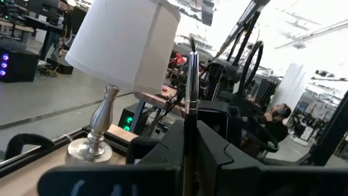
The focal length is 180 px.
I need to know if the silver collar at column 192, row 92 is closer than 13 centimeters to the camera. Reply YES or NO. YES
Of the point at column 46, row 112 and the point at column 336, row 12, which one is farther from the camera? point at column 336, row 12
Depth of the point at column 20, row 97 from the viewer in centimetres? 238
